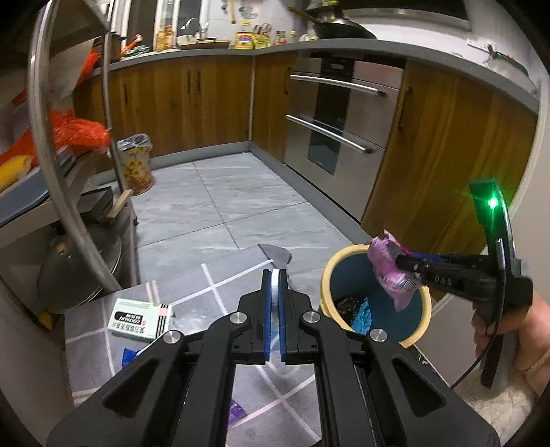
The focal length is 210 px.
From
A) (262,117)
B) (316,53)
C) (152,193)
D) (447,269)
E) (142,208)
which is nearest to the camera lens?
(447,269)

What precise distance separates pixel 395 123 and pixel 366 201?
31.2 centimetres

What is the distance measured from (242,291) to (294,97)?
3.075 ft

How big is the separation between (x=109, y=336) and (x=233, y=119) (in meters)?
1.439

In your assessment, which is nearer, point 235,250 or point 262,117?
point 235,250

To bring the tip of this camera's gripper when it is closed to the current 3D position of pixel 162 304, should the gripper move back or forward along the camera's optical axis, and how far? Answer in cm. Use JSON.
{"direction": "forward", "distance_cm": 19.8}

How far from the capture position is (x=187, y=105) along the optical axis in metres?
1.120

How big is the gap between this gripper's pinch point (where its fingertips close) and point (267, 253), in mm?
349

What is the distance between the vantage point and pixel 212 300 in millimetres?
371

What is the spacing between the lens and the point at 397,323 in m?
0.427

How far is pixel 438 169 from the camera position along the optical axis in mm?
442

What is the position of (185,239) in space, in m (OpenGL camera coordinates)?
(-0.354, -0.059, -0.809)

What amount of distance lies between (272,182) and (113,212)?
2.865 ft

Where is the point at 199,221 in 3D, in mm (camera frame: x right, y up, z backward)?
(-321, 17, -903)

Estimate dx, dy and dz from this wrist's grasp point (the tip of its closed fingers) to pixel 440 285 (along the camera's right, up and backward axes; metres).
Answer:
(0.151, -0.019, -0.008)

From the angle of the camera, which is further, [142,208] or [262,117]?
[262,117]

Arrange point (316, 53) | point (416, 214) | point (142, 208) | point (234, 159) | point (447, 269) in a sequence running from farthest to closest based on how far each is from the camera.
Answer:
1. point (234, 159)
2. point (142, 208)
3. point (316, 53)
4. point (416, 214)
5. point (447, 269)

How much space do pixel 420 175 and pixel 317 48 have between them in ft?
2.169

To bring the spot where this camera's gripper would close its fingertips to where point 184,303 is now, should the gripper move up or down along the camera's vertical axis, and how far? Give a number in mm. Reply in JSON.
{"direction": "down", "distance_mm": 112}

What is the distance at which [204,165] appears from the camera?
4.428 ft

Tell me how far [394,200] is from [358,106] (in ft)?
1.166

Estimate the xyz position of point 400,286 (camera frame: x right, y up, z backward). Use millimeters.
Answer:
(157, -74, -216)

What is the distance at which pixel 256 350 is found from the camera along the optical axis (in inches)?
2.49

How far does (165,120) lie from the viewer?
110.5cm

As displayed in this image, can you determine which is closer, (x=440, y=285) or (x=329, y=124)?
(x=440, y=285)

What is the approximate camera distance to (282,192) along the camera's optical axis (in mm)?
1140

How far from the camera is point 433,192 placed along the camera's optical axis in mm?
478
